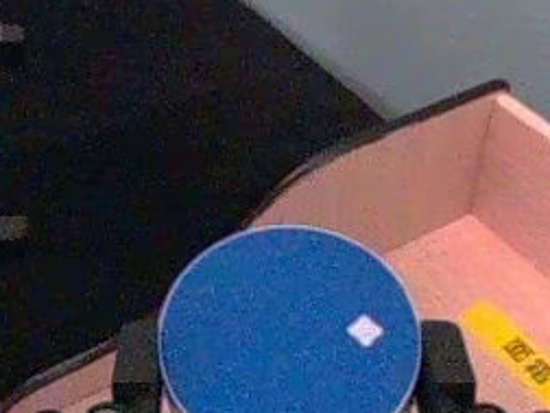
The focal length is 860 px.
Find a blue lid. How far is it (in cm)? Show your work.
Position in the image: (282, 341)
Edge pixels: (158, 345), (420, 345)
Size in pixels = 420 − 158 = 262 px
Real size ≈ 4.7 cm
Depth = focal length × real size ÷ size in pixels = 860 × 4.7 ÷ 262 = 15.4 cm
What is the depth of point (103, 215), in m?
0.43
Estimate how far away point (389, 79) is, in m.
0.50
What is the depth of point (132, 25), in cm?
58.2
